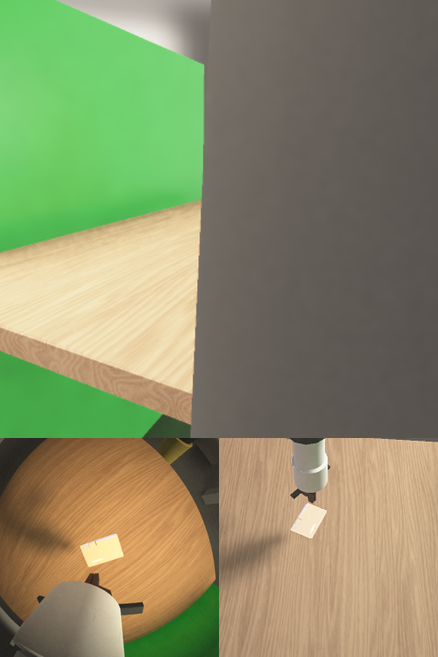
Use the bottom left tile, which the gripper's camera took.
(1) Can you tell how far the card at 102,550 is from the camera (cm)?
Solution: 21.9
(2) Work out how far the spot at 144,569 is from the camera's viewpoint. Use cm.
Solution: 23.0
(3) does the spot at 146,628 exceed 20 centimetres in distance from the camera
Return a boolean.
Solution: True
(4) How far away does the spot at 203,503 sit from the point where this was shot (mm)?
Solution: 826
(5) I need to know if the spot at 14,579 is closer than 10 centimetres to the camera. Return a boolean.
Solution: False
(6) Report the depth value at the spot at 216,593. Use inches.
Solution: 9.3
